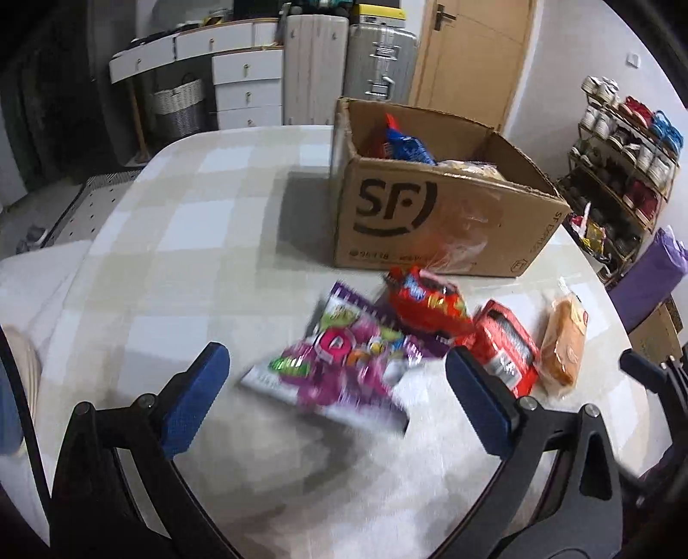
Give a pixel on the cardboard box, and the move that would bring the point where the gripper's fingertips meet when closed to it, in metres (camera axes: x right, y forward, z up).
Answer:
(430, 223), offset (0.068, 0.052, 0.069)

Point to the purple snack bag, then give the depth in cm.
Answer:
(344,365), 13.3 cm

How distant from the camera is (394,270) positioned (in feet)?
0.722

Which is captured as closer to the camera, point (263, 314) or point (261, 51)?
point (263, 314)

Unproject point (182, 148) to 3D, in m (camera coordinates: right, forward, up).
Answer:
(-0.272, 0.377, 0.215)

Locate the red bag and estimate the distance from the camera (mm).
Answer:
(430,301), 156 mm

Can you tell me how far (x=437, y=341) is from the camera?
0.533 feet

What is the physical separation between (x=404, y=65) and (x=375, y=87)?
8.04 inches

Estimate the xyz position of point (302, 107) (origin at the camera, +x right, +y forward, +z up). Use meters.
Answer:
(-0.176, 1.173, 0.835)

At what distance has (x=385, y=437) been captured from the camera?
5.53 inches

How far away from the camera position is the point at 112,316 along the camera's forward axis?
172 millimetres

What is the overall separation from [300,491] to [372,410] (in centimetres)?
7.3

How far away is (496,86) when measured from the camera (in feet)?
4.902

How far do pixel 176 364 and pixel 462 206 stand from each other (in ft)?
0.765

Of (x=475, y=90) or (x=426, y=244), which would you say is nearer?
(x=426, y=244)

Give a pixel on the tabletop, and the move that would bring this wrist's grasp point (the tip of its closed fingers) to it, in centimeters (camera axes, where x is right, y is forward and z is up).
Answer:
(193, 258), offset (-13.4, 9.2, 4.6)

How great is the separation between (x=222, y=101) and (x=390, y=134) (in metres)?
1.308

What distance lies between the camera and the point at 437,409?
153mm

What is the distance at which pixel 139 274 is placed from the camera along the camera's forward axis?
0.673ft

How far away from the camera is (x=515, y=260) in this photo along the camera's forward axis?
8.32 inches

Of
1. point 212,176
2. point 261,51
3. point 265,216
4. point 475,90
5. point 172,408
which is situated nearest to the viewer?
point 172,408
